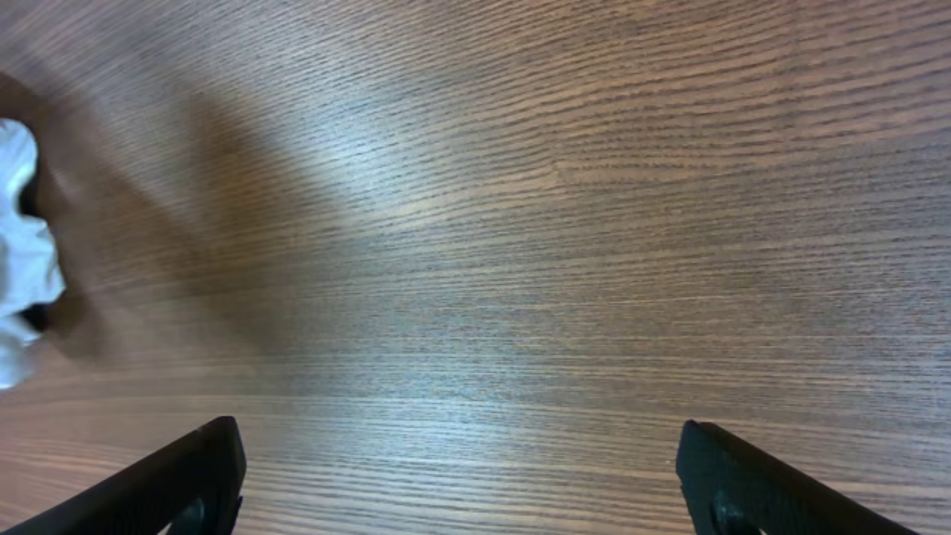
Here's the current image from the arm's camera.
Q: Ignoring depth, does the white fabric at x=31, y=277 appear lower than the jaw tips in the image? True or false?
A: False.
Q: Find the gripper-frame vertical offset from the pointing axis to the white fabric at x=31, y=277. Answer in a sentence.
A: The gripper's vertical error to the white fabric at x=31, y=277, expressed in its own frame, is 2.7 inches down.
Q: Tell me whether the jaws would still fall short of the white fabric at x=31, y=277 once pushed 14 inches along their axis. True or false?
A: false
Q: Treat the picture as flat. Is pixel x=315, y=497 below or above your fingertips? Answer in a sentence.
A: Pixel x=315, y=497 appears below the fingertips in the picture.
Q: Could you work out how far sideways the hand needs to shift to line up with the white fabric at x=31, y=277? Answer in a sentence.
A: The TCP must translate sideways to align with the white fabric at x=31, y=277, by 11.7 inches left.
